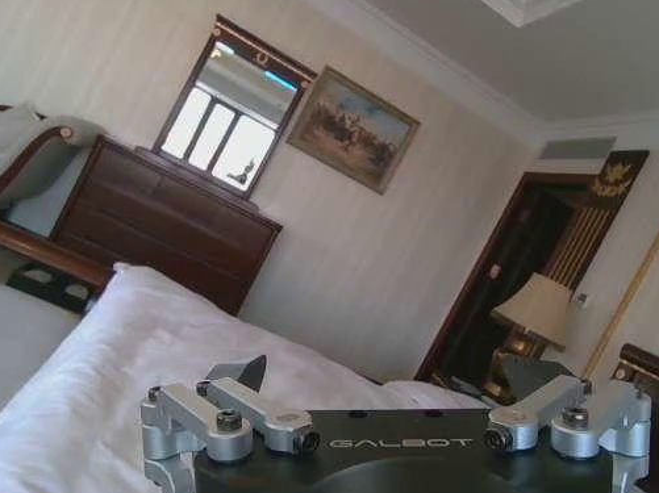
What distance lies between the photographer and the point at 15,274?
2.763 metres

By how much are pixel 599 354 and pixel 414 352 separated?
1701mm

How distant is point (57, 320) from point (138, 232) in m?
1.633

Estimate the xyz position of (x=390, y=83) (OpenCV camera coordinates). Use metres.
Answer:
(0.439, -1.172, 3.711)

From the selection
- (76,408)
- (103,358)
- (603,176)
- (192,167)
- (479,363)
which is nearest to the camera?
(76,408)

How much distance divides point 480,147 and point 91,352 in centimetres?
344.7

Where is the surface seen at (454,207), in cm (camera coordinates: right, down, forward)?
(96.7, -30.3, 395.9)

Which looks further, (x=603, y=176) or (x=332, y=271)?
(x=332, y=271)

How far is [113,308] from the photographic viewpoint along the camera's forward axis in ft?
4.383

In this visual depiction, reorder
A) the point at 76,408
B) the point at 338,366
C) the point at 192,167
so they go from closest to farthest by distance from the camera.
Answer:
the point at 76,408 → the point at 338,366 → the point at 192,167

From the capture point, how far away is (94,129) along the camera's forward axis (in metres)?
2.917

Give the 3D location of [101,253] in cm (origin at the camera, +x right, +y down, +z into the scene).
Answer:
(-130.9, 3.9, 306.1)

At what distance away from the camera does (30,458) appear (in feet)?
2.197

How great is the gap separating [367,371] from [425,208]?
133.3 centimetres

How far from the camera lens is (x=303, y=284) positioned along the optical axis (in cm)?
381.5

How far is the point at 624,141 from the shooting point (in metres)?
3.109

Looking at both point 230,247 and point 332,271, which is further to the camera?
point 332,271

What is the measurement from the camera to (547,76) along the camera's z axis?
3213 mm

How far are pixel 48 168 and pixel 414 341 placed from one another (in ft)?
9.054

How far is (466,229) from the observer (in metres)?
4.004

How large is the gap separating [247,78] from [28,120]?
1.318 meters

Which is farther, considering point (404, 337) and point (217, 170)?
point (404, 337)

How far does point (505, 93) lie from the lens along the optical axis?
3.804 m
